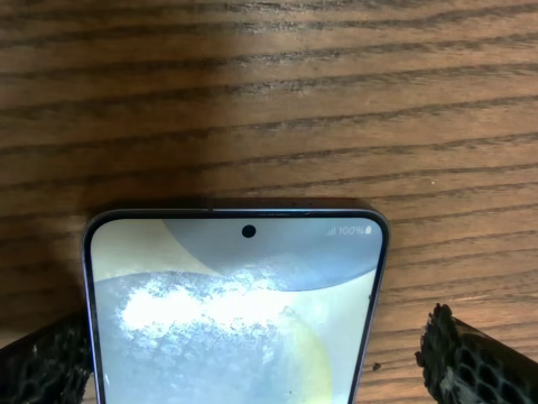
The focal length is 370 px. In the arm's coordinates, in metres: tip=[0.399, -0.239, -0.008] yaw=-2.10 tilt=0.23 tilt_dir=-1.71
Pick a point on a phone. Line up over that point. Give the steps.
Phone: at (231, 290)
Where the gripper would land: (259, 331)
Gap right in the image ≈ -0.007 m
Gap up in the image ≈ 0.014 m
Image right, in the arm's axes = (cos(yaw), sin(yaw)) = (cos(-2.10), sin(-2.10)) = (-0.505, -0.863)
Image up, in the arm's axes = (-sin(yaw), cos(yaw)) = (0.863, -0.505)
Move = gap right · image right + gap up · image up = -0.007 · (-0.505, -0.863) + 0.014 · (0.863, -0.505) = (0.016, -0.001) m
Target = tip + move = (0.399, -0.239) + (0.016, -0.001) = (0.415, -0.240) m
Distance to move = √(0.016² + (-0.001)²) = 0.016 m
Already lined up (within 0.02 m)? 0.016 < 0.02, so yes
